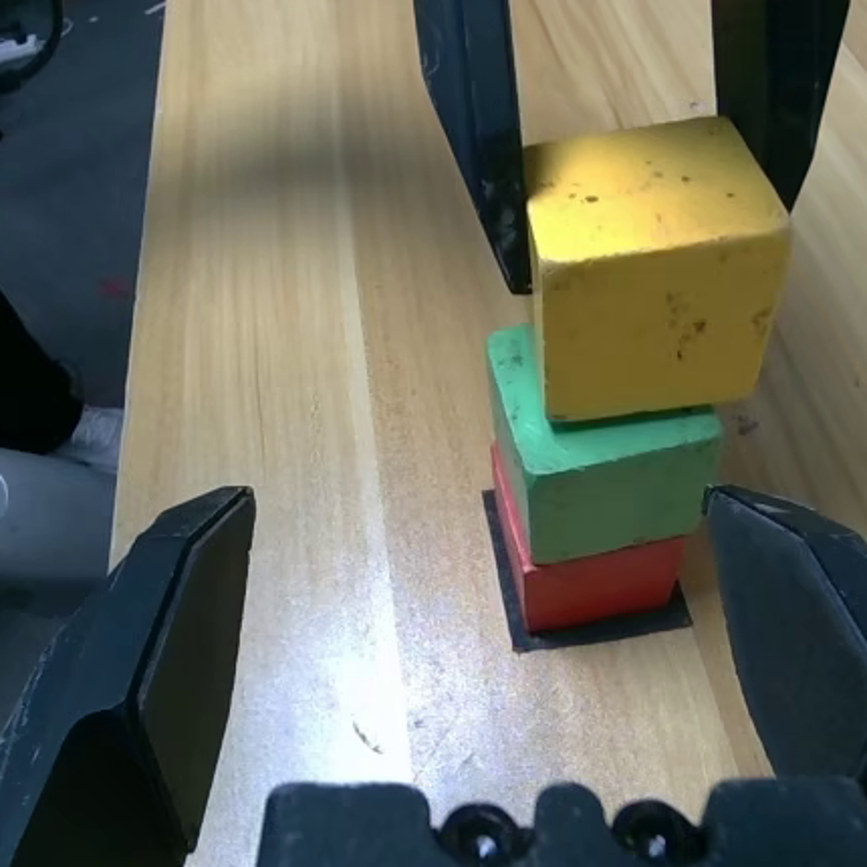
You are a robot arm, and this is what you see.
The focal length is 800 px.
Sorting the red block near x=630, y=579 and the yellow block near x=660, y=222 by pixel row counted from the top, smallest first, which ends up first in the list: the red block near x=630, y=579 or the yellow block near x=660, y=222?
the yellow block
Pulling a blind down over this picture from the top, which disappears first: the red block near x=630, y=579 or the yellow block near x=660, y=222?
the yellow block
